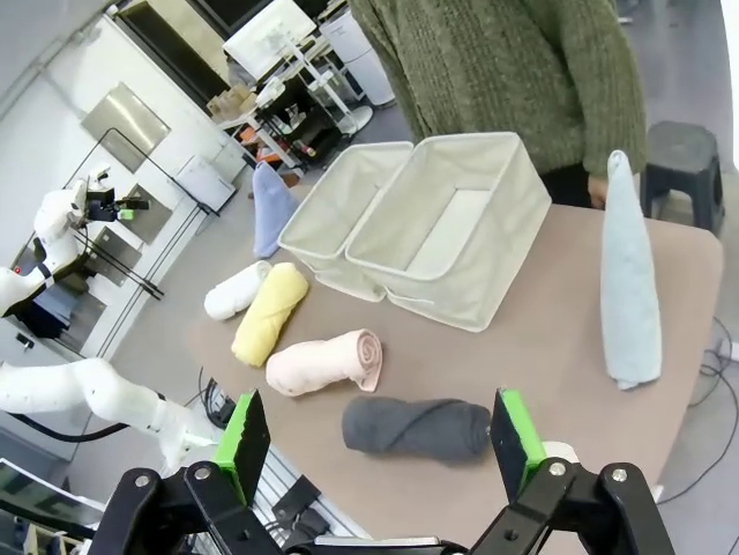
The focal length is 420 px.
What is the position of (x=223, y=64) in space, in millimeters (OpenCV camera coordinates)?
(-1523, -2307, 3745)

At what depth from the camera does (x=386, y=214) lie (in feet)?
2.347

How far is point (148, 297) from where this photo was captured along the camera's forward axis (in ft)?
13.524

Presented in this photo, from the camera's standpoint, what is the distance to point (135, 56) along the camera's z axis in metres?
3.346

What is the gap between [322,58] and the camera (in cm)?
312.1

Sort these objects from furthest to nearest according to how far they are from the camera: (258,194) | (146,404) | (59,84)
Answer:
(59,84) > (258,194) > (146,404)

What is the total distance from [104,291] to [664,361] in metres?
4.609

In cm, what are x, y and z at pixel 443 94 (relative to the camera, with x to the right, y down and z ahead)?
(13.0, -34.1, 68.2)

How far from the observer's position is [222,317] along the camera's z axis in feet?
3.405

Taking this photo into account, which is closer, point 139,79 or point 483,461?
point 483,461

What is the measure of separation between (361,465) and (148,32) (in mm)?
4394

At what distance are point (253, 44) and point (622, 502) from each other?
3075 millimetres

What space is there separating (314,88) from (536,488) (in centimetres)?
359.7

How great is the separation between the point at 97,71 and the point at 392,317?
4.285m

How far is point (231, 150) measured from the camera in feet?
14.186

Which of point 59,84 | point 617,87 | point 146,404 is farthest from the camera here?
point 59,84

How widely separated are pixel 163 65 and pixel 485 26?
4.133 metres

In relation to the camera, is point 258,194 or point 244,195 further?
point 244,195

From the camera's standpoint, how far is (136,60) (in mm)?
3378

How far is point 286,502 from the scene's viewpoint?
793 millimetres

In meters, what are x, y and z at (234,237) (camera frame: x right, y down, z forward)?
(-1.189, -0.435, 3.541)

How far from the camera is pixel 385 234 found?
0.724 meters

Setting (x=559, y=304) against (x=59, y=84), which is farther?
(x=59, y=84)
